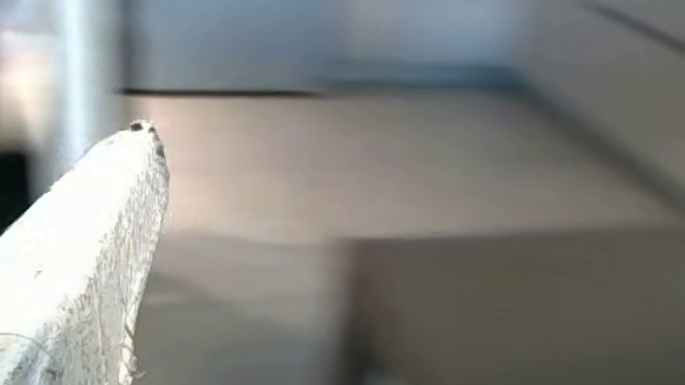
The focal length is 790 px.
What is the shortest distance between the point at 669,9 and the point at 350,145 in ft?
3.03

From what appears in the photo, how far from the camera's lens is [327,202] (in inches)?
74.79

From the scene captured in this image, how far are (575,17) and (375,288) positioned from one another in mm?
1995

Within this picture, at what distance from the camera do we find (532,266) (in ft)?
2.04

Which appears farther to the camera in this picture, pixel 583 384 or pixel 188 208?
pixel 188 208

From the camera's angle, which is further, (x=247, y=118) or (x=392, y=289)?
(x=247, y=118)

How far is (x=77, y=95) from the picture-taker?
65.6 cm

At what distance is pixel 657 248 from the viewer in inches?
26.62

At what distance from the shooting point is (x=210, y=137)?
2147 mm

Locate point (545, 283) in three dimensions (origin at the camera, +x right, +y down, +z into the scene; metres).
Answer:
(0.160, 0.071, 0.602)

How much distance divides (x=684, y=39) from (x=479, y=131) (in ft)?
2.21

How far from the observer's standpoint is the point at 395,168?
6.905 ft

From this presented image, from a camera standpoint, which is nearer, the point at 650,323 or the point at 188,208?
the point at 650,323

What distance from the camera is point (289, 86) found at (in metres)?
2.51

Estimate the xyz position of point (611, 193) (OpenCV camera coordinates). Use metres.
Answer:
(0.742, 0.004, 2.107)

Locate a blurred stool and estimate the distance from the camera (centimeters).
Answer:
(572,329), 55.6 centimeters

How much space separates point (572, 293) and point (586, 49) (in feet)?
6.21

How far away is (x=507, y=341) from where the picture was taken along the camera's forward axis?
0.54m
